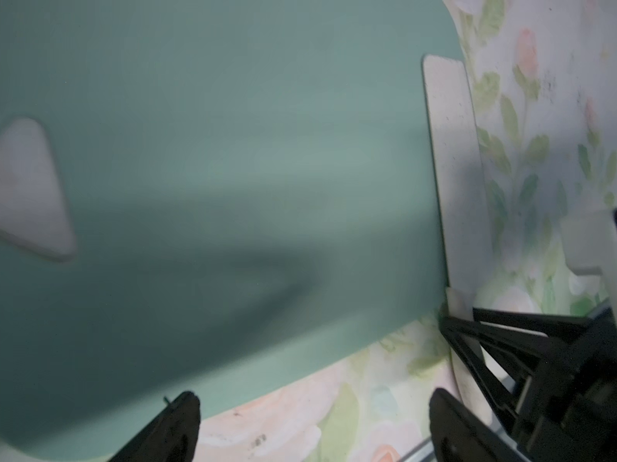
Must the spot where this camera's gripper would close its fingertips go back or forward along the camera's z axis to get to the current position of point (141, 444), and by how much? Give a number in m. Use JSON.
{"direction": "back", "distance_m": 0.027}

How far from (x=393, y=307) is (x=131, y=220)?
176 millimetres

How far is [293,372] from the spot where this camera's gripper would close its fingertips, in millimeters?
77

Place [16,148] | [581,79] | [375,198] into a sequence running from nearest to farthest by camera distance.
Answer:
[16,148] < [375,198] < [581,79]

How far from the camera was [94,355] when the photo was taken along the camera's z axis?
0.401ft

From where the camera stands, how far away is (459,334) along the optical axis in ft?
0.673

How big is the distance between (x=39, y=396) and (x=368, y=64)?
249 millimetres

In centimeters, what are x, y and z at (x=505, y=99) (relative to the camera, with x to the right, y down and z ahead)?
(19.6, -12.3, 25.5)

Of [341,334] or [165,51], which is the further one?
[341,334]

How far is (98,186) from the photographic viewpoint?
12.3 cm

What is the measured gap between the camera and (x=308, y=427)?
0.166 meters

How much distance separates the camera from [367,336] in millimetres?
185

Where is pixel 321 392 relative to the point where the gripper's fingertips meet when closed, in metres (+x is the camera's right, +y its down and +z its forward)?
(0.006, 0.049, 0.077)

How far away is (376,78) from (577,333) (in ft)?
0.691

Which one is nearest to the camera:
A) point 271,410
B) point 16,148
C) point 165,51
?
point 16,148

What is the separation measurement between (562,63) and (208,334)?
1.504ft

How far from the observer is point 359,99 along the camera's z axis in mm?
182

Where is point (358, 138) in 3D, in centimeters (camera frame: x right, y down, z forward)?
(3.5, -6.0, 18.1)

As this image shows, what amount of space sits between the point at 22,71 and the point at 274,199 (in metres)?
0.117

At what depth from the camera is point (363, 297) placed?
7.22 inches

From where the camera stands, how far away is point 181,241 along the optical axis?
13.7cm

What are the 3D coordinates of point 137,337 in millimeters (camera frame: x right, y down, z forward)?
(-84, 49, 129)

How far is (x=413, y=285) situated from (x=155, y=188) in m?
0.185

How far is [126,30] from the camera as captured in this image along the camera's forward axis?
12.8 cm

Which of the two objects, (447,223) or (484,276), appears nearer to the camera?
(447,223)

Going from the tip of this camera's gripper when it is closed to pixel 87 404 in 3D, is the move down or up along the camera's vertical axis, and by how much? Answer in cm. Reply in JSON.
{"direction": "down", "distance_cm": 2.2}

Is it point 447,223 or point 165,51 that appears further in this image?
point 447,223
